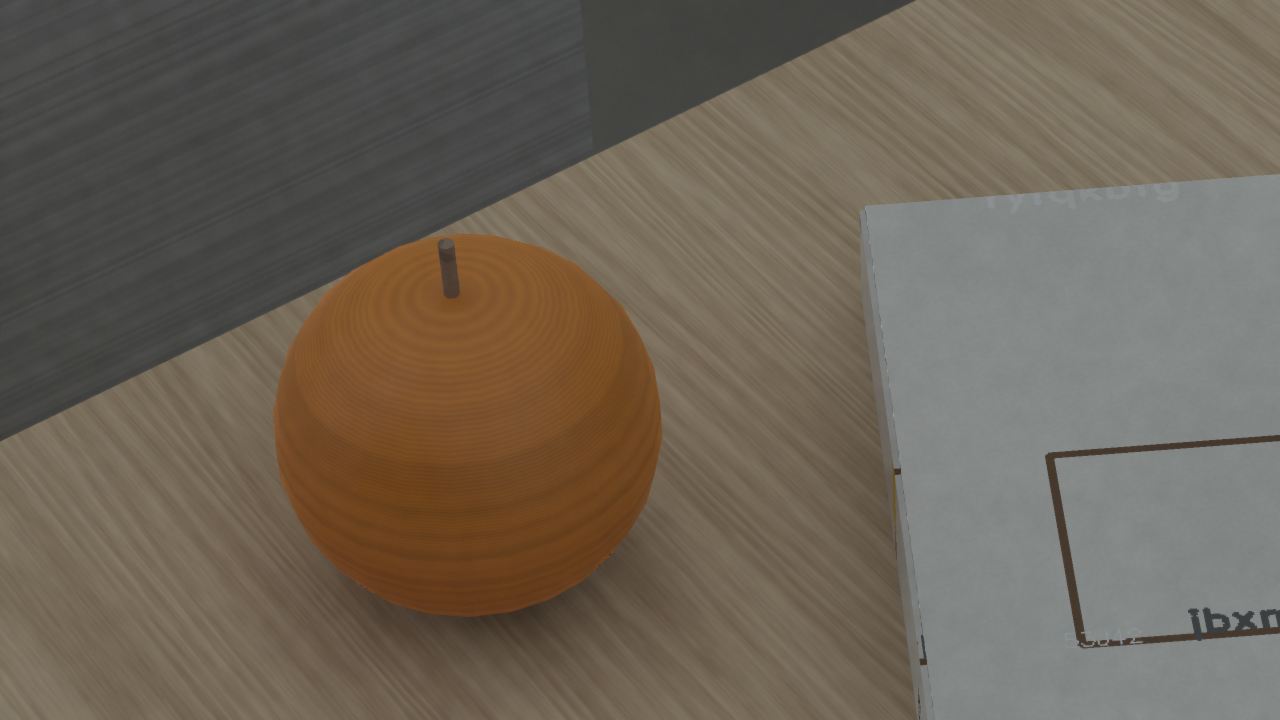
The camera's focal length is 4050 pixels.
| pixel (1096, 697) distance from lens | 59.7 centimetres |
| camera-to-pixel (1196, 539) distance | 61.9 centimetres |
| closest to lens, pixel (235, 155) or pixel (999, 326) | pixel (999, 326) |
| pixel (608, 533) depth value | 62.4 centimetres |
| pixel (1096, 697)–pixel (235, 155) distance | 52.5 centimetres |
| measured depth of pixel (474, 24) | 110.5 centimetres |
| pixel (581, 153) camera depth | 115.9 centimetres |
